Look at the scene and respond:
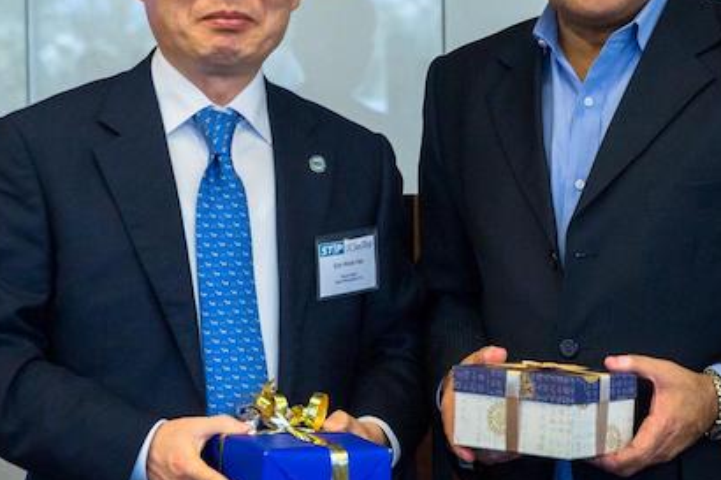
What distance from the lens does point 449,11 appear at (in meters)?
5.29

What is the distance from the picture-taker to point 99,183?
2311 mm

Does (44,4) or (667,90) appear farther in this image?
(44,4)

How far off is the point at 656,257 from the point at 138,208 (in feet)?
2.54

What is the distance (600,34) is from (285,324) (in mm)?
683

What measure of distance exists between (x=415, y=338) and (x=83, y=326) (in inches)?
22.1

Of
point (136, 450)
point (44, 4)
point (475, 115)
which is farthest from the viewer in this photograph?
point (44, 4)

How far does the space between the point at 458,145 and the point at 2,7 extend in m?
3.10

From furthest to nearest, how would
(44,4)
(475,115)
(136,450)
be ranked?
(44,4) > (475,115) > (136,450)

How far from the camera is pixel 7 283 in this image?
2.26m

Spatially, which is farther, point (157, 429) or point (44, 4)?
point (44, 4)

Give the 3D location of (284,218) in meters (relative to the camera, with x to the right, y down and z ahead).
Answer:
(-0.12, -0.03, 2.35)

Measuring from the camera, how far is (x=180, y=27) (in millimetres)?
2319

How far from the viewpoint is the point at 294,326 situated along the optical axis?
7.61ft

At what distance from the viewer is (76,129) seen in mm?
2343

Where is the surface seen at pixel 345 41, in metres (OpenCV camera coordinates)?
(-0.05, -0.69, 5.29)

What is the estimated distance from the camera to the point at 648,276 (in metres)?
2.26

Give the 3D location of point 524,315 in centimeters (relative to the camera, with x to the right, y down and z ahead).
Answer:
(25, 12, 233)

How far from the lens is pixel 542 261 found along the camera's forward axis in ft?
7.67

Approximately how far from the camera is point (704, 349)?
228cm

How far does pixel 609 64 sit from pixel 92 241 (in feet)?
2.78

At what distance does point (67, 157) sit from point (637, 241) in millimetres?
862

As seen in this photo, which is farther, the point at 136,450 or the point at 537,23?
the point at 537,23
